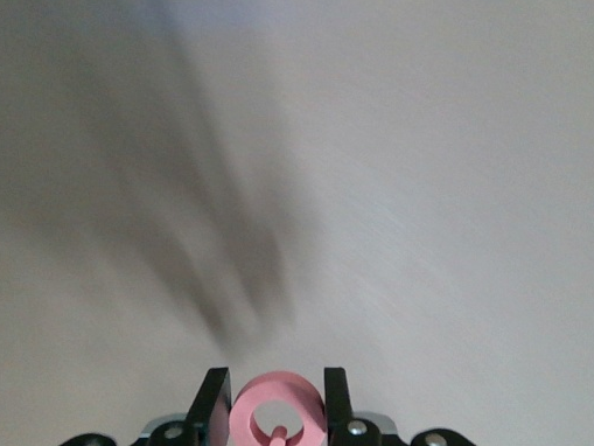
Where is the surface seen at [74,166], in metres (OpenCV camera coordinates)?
(-0.089, -0.023, 0.181)

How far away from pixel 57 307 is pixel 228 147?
0.101m

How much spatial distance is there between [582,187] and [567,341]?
0.257 feet

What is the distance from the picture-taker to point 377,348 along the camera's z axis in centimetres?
21.3

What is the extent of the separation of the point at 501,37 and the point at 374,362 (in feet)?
0.504

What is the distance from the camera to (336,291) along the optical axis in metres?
0.204

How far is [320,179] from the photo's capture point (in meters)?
0.191

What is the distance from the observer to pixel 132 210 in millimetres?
187

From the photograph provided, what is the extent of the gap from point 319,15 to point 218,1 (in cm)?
3.9

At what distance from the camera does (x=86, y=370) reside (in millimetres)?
203

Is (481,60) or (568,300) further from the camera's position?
(568,300)

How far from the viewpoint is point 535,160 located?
19.7 cm

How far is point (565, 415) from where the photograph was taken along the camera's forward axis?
0.763ft

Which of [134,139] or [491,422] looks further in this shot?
[491,422]

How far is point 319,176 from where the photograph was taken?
0.626ft

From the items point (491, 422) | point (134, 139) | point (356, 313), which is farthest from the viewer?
point (491, 422)

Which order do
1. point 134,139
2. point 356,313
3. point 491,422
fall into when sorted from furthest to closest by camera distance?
point 491,422
point 356,313
point 134,139

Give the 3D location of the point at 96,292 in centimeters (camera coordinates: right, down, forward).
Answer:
(-8.6, 3.0, 19.5)

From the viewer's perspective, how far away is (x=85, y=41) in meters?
0.171

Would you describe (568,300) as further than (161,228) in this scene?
Yes

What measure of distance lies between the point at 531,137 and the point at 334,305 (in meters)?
0.114

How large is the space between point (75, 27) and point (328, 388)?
0.520 feet

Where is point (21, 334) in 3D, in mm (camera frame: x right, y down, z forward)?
(-119, 48, 196)
